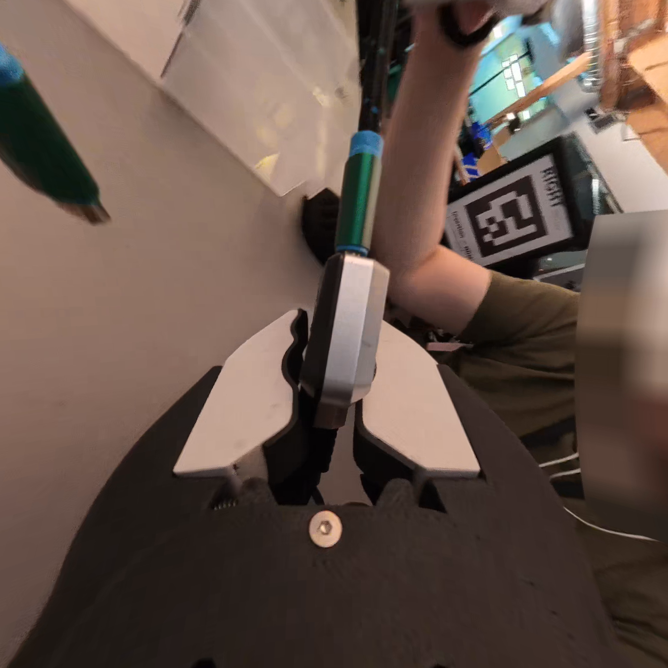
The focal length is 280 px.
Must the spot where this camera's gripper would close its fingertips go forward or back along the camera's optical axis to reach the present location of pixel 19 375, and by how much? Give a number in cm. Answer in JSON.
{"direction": "back", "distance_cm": 1.8}

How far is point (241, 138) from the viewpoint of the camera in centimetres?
26.2

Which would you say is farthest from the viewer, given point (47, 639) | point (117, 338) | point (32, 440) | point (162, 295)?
point (162, 295)

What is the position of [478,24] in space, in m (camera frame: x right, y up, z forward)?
(0.071, 0.153, 0.138)

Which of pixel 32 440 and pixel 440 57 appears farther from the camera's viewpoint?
pixel 440 57

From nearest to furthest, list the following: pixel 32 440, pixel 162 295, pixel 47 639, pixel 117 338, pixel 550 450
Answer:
1. pixel 47 639
2. pixel 32 440
3. pixel 117 338
4. pixel 162 295
5. pixel 550 450

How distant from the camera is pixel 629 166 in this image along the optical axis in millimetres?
4638

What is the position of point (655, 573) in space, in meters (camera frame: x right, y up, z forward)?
(0.301, -0.224, 0.263)

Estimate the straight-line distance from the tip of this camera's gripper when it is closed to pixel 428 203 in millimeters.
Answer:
227

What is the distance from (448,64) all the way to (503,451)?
25.5 centimetres

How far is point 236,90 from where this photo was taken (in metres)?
0.227

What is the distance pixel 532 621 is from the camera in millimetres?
40

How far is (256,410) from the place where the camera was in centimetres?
7.8

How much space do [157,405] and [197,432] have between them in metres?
0.116

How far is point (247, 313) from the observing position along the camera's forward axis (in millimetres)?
233

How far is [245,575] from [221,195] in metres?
0.274

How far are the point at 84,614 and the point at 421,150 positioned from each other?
32.5cm

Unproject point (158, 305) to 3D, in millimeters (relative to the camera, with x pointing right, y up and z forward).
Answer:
(-113, 18, 180)

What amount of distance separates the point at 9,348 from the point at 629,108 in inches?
305.88

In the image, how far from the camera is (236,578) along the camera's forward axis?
0.145 feet

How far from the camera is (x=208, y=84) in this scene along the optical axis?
226 millimetres

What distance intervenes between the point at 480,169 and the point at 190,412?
150.09 inches

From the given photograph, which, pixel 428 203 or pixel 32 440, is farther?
pixel 428 203

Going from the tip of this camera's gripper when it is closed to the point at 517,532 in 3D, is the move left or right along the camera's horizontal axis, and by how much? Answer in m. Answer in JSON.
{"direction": "right", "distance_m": 0.035}

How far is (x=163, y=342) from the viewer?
6.92 inches

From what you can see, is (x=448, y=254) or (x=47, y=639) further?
(x=448, y=254)

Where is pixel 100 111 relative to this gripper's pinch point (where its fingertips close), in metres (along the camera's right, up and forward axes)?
(-0.156, 0.140, 0.044)
